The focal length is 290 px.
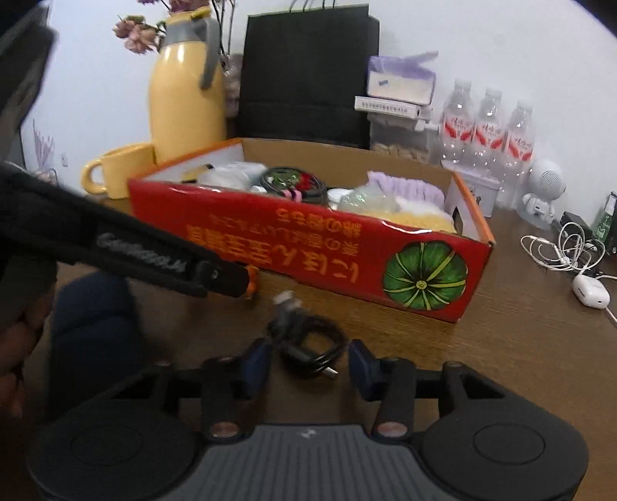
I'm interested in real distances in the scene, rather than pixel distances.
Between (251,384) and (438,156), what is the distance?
1.608 ft

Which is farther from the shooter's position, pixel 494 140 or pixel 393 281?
pixel 494 140

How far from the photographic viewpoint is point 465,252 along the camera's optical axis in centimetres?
16.0

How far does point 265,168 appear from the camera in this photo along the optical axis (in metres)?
0.36

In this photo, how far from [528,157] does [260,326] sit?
1.725 ft

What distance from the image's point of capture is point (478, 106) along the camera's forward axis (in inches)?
15.22

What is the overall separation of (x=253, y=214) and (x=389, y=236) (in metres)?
0.10

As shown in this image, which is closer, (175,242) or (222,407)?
(222,407)

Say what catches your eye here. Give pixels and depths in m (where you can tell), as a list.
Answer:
- yellow jug (185, 103): 0.355 m
- coiled black cable (308, 342)

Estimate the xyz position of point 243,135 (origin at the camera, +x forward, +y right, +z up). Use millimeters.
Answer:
(512, -131, 284)

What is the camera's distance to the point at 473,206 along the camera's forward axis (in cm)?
20.8

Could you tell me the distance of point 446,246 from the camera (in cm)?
16.2

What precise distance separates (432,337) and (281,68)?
1.627ft

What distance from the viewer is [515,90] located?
340mm

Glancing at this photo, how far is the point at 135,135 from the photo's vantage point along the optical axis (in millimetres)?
762

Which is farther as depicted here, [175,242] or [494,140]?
[494,140]

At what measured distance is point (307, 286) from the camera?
222mm

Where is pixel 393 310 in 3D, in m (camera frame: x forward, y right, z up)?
(0.206, 0.062, -0.024)
